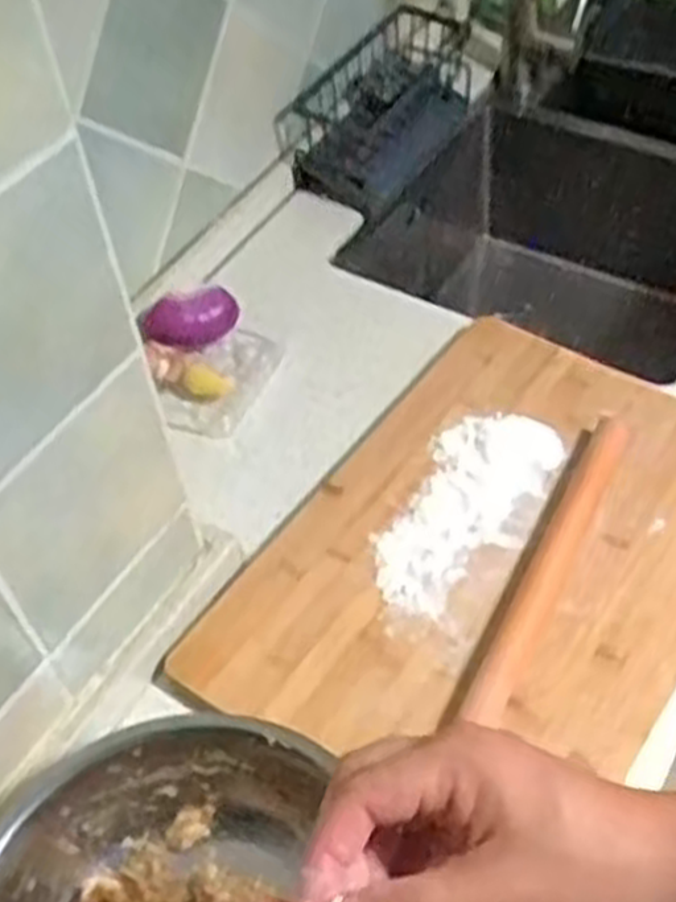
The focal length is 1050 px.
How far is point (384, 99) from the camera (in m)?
1.12
